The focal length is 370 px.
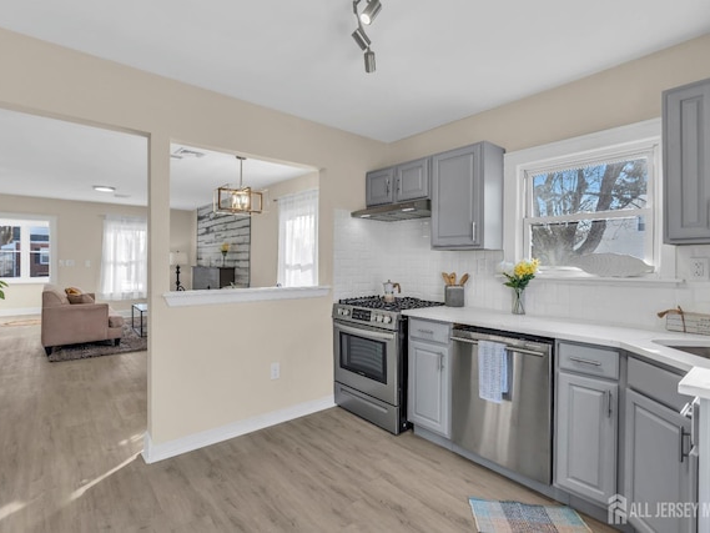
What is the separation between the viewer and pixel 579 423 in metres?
1.99

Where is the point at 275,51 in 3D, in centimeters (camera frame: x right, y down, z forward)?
(-48, -128, 221)

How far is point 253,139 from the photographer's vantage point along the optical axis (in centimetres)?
289

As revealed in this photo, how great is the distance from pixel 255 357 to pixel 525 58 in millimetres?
2779

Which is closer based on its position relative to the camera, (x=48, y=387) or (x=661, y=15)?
(x=661, y=15)

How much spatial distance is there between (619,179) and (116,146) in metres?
4.63

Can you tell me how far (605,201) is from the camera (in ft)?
8.41

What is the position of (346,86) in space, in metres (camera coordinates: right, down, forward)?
(-0.07, -1.28, 2.66)

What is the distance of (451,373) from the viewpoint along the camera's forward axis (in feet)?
8.51

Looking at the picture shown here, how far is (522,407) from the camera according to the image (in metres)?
2.22

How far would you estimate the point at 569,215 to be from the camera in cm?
271

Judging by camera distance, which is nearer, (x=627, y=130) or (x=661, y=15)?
(x=661, y=15)

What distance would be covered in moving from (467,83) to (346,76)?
84cm

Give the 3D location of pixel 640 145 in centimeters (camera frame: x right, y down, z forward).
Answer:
(173, -73, 234)

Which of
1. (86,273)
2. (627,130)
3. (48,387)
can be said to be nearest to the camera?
(627,130)

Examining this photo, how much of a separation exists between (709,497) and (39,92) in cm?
339

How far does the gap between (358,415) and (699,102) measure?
294 centimetres

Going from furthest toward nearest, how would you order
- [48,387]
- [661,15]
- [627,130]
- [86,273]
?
[86,273]
[48,387]
[627,130]
[661,15]

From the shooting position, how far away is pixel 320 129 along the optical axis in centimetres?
334

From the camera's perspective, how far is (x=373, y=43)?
213cm

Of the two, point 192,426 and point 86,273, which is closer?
point 192,426

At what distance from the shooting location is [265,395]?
301 cm

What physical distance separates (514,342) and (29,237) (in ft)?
30.8
